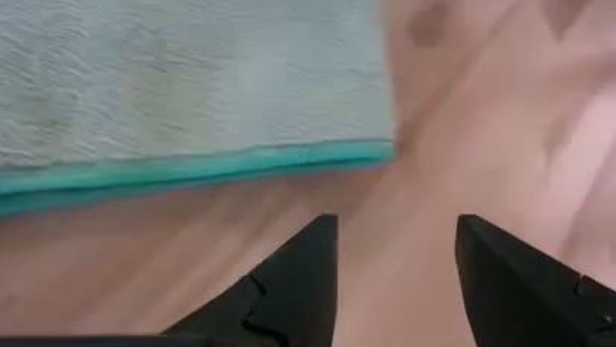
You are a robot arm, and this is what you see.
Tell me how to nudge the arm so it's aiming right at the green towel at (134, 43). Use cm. left by 7.8 centimeters; up by 3.8 centimeters
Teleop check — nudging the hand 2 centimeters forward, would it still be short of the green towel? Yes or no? yes
